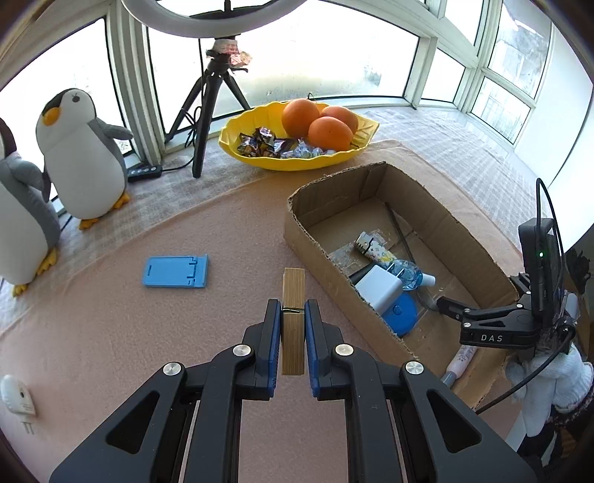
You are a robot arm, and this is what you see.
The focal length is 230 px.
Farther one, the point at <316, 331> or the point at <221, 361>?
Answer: The point at <316, 331> is deeper.
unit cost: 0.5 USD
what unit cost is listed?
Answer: The listed unit cost is 0.5 USD.
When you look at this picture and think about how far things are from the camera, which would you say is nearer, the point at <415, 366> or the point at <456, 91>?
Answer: That's the point at <415, 366>.
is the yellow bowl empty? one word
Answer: No
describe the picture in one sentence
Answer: A wide-angle view of a pinkish-beige covered surface by curved windows, with a black gripper in front, a cardboard box of small items, a yellow bowl of orange fruit and wrapped sweets, two penguin plushies, a blue plastic object and a gloved hand with a second device on the right.
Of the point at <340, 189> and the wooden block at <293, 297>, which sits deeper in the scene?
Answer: Looks like the point at <340, 189>.
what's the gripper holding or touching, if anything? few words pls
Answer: A wooden clothespin
